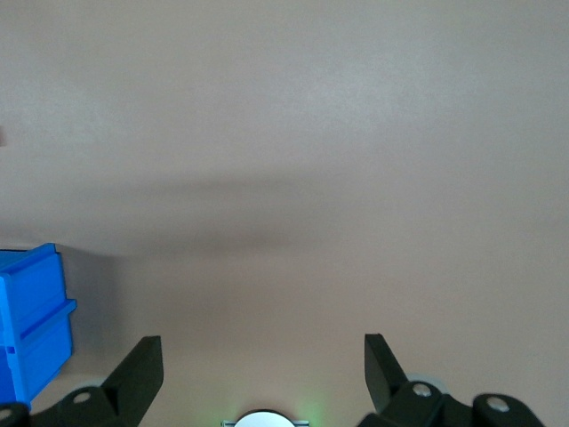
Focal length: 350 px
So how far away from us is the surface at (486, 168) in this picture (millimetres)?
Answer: 580 mm
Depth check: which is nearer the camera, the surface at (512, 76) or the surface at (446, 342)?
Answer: the surface at (512, 76)
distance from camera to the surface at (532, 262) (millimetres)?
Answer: 615 mm
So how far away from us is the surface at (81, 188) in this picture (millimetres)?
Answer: 623 mm
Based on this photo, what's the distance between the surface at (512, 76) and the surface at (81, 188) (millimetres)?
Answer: 760 mm
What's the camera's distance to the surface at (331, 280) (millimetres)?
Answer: 642 mm
